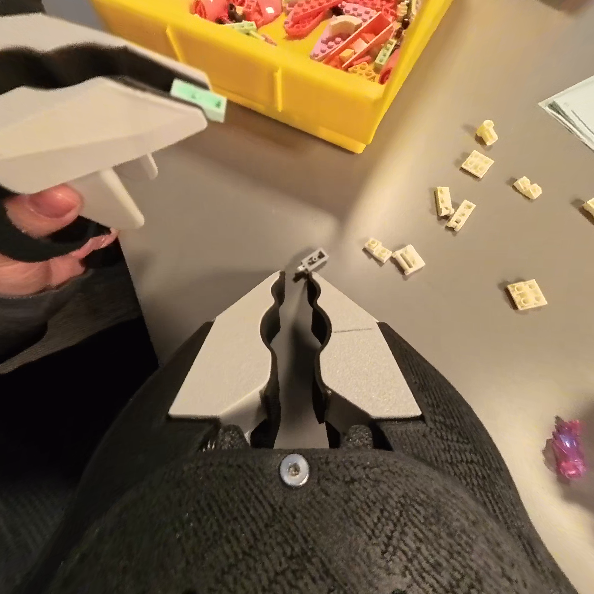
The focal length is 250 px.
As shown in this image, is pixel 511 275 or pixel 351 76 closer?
pixel 351 76

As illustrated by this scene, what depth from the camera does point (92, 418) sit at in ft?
0.667

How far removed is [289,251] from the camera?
0.529ft

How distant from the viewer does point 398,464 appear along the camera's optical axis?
0.051m

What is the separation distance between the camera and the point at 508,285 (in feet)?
0.508

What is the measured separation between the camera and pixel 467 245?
0.163 m

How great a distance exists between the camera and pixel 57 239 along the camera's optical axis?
10.8 centimetres

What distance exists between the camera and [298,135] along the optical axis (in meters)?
0.190

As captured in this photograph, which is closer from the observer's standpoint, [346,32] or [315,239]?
[315,239]

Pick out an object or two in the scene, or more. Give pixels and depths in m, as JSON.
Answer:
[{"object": "mint-green plate", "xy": [200, 98], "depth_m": 0.080}]

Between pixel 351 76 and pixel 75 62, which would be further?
pixel 351 76

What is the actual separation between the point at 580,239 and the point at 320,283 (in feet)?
0.602

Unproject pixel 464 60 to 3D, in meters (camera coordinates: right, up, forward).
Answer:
(0.144, 0.204, 0.215)

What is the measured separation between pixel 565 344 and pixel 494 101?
0.194m

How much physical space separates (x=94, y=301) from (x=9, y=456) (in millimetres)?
825

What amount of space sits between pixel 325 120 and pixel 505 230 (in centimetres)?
13.8

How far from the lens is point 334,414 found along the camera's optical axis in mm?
71

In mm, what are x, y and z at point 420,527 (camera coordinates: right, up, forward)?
(21, -40, 43)
